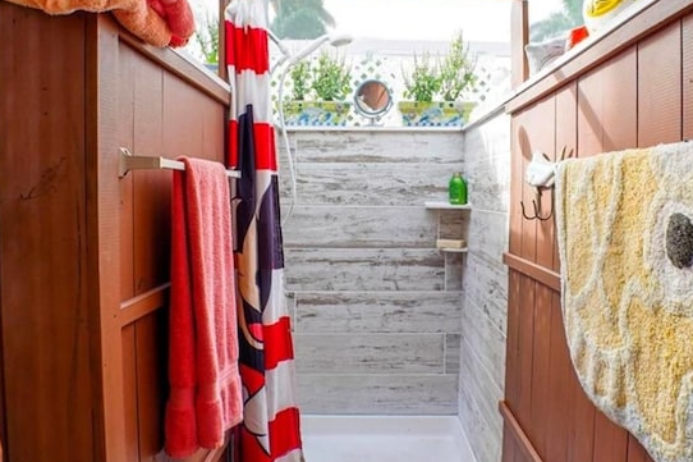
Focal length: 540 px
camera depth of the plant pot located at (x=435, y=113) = 99 in
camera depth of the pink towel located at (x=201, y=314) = 51 in
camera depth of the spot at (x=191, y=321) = 51 in
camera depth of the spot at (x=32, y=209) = 41 in
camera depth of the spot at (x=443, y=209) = 98 in
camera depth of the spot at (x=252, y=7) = 69 in
